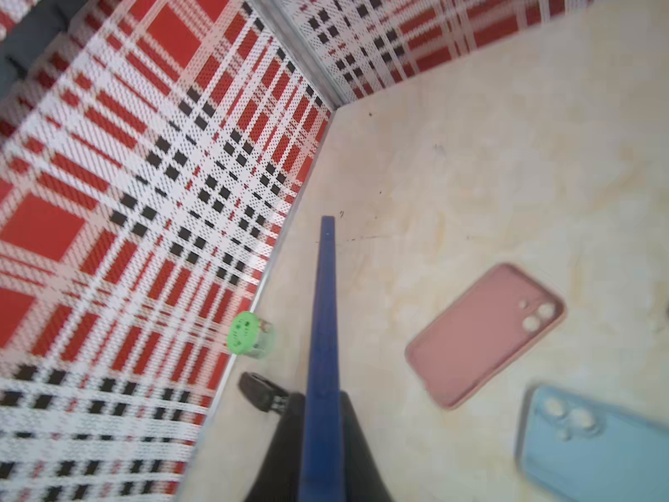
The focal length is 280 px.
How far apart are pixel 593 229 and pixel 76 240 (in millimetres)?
639

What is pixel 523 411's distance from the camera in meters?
0.264

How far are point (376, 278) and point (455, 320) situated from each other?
0.400 feet

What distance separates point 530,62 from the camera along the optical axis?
42.1 cm

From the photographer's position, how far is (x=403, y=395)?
0.327 meters

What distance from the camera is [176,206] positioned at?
49.7 centimetres

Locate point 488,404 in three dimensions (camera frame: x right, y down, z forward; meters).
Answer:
(0.146, 0.136, 0.280)

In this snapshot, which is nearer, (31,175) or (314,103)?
(31,175)

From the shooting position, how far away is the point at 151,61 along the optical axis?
1.477 feet

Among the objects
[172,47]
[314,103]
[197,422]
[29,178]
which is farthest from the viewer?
[314,103]

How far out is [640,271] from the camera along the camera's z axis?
25.9cm

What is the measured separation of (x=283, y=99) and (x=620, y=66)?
0.564 metres

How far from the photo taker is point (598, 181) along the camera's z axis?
30.7 centimetres

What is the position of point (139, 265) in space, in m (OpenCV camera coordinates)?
(-0.329, 0.022, 0.456)

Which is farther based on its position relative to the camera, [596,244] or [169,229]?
[169,229]

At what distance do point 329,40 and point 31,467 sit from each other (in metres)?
0.867

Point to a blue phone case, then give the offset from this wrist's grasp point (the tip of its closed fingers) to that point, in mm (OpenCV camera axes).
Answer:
[613,448], offset (212, 86, 128)

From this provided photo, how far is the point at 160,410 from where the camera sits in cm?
49.2
